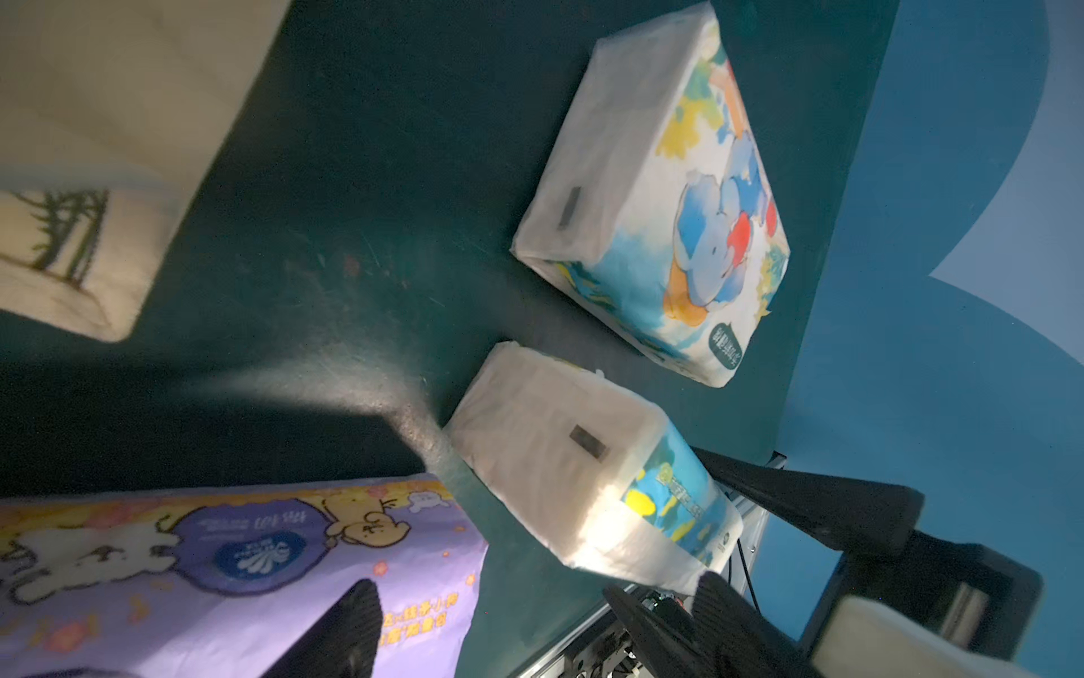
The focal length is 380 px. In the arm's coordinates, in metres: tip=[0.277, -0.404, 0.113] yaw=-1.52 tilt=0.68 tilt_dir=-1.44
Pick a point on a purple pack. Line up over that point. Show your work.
Purple pack: pixel (236, 564)
Going straight down, the gripper lands at: (400, 406)
Offset right in the image ≈ -0.060 m
Offset up in the image ≈ -0.007 m
Image right, in the arm's axes = (cos(yaw), sin(yaw)) = (cos(-1.52), sin(-1.52)) = (0.051, -0.999)
Image up, in the arm's axes = (-sin(yaw), cos(yaw)) = (0.999, 0.051)
Move = offset right * image right + offset up * image up = -0.060 * (0.051, -0.999) + (-0.007) * (0.999, 0.051) = (-0.010, 0.060) m
Target = tip + move = (0.277, -0.404) + (-0.010, 0.060) = (0.267, -0.344) m
Length of the move = sqrt((-0.010)^2 + 0.060^2) = 0.061 m
Lined up before moving (within 0.02 m)? 0.061 >= 0.02, so no
